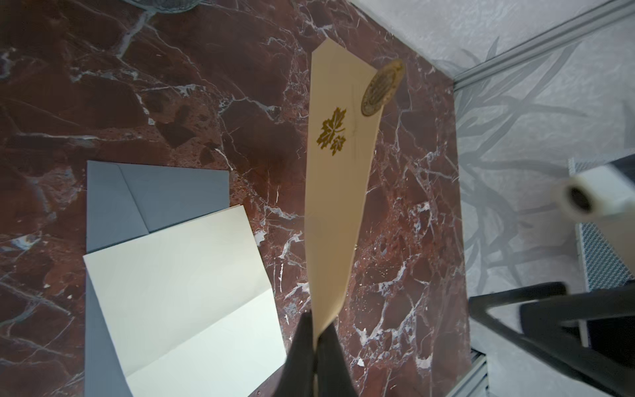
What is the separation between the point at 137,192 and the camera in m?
0.20

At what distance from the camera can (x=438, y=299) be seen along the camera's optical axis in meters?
0.49

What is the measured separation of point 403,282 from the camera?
0.42 metres

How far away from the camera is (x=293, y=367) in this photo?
0.07m

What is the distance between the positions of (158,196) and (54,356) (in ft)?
0.42

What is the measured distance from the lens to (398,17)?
47.0cm

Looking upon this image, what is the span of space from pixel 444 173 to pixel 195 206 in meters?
0.55

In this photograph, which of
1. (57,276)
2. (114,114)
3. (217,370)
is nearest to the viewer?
(57,276)

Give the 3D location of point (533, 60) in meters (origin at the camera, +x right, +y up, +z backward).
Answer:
(0.538, 0.317, -0.549)

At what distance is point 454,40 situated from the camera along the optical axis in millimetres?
536

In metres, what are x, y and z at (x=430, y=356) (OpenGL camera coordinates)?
(0.235, -0.303, -0.454)

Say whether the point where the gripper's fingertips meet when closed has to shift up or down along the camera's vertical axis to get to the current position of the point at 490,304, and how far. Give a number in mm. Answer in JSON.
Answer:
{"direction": "down", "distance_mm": 39}

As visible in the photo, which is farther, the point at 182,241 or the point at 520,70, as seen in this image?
the point at 520,70

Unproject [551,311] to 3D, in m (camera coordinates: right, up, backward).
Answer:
(0.120, -0.054, -0.113)

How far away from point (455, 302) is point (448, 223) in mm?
177

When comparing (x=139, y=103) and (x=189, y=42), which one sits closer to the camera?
(x=139, y=103)

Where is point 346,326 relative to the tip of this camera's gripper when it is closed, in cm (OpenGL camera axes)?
(4.6, -12.7, -23.4)

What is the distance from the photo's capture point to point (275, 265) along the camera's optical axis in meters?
0.27

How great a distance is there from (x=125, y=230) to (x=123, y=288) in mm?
45

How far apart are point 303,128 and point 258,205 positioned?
121 millimetres

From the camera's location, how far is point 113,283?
18.2 cm

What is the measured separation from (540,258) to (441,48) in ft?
1.76

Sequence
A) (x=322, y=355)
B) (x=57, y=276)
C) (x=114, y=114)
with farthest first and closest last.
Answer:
(x=114, y=114)
(x=57, y=276)
(x=322, y=355)

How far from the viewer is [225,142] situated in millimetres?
246

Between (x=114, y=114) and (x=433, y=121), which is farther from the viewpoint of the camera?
(x=433, y=121)

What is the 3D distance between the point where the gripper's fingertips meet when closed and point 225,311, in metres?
0.17

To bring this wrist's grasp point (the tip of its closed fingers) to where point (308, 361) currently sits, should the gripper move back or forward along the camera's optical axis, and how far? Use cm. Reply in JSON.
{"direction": "back", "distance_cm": 2.7}
